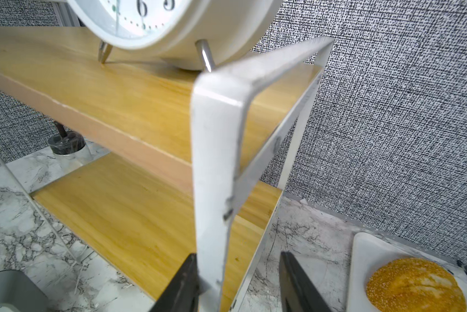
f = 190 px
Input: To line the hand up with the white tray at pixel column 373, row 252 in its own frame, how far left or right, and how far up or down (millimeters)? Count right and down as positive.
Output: (286, 260)
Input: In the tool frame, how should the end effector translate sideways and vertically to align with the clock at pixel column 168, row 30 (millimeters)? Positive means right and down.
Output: (-31, -98)
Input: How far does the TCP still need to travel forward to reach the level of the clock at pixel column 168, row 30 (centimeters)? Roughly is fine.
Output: 3
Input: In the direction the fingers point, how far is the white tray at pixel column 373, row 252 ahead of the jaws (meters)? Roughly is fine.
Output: 0.22
